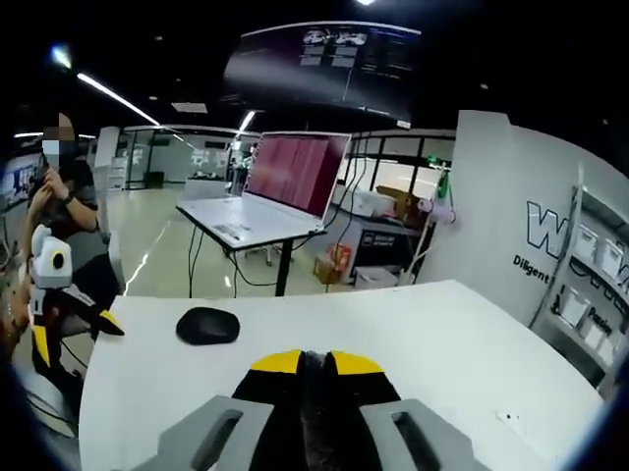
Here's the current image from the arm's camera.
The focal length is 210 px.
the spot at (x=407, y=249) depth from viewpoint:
2.40 m
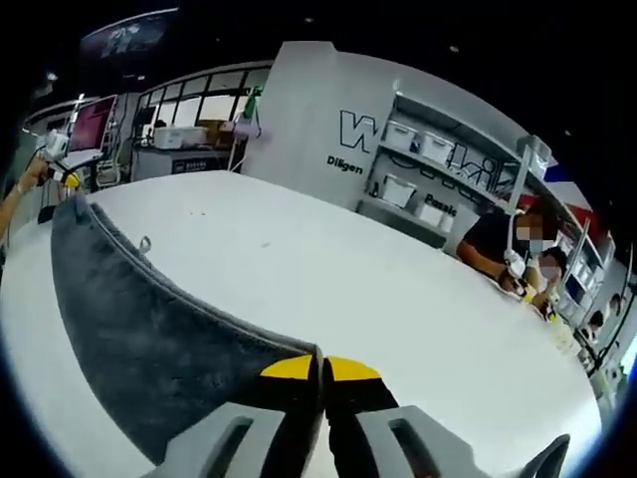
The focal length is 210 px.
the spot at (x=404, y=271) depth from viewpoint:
0.54 m
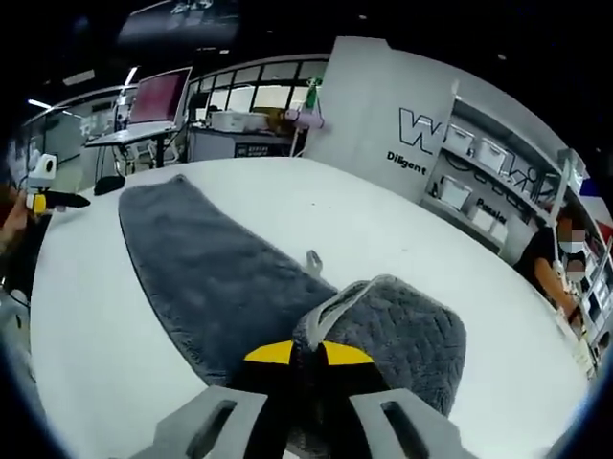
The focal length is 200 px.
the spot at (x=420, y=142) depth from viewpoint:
1.96 m
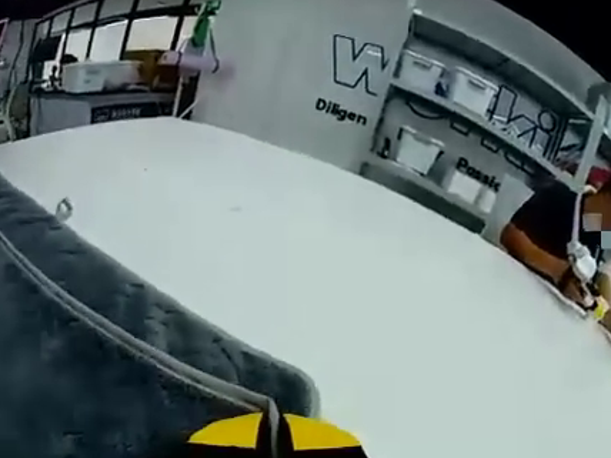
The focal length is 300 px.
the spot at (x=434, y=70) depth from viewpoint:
1.68 m
